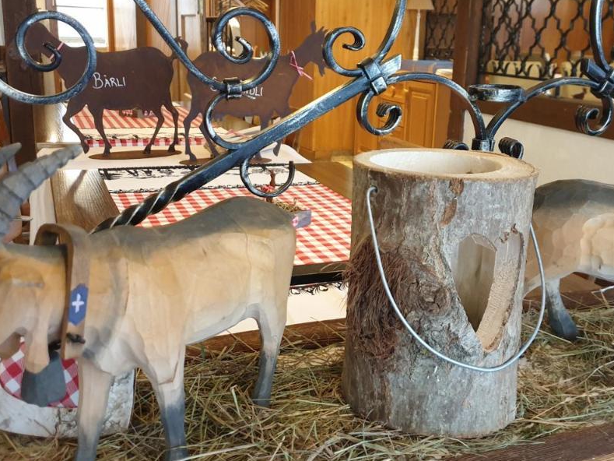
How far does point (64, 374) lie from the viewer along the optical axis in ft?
2.09

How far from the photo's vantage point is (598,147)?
180 cm

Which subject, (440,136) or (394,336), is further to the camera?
(440,136)

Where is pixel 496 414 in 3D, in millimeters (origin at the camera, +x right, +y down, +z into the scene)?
(212, 207, 772)

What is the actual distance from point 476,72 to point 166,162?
3.37 ft

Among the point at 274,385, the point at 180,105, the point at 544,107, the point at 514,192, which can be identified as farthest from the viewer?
the point at 180,105

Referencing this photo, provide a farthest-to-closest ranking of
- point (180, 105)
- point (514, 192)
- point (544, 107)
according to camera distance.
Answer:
point (180, 105)
point (544, 107)
point (514, 192)

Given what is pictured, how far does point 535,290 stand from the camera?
1.15 meters

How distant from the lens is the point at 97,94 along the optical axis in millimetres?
2176

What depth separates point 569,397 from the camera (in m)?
0.85

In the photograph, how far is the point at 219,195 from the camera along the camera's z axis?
6.16 feet

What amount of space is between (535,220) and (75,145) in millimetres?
561

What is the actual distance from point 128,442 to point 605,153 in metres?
1.49

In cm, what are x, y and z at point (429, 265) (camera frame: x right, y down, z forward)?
(13, 4, 72)

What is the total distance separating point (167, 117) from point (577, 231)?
2865 millimetres

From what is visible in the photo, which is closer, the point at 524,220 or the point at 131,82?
the point at 524,220

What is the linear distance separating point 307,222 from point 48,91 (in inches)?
105

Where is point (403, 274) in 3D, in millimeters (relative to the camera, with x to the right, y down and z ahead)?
(102, 47, 732)

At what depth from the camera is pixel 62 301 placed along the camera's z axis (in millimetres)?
562

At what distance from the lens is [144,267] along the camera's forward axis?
61 centimetres

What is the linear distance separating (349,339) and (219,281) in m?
0.21

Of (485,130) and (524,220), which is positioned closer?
(524,220)

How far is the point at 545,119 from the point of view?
198 cm
